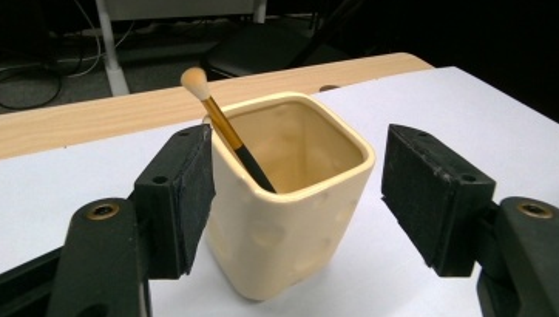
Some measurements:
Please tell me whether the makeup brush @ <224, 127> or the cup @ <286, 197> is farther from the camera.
The makeup brush.
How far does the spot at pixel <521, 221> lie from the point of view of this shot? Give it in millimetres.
Around 68 mm.
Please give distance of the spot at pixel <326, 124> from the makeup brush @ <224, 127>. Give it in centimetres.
Around 6.6 cm.
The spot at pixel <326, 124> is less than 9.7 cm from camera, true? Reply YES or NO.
NO.
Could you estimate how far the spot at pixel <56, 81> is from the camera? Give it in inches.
Around 57.5 in.
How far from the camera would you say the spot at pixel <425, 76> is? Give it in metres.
Around 0.520 m.
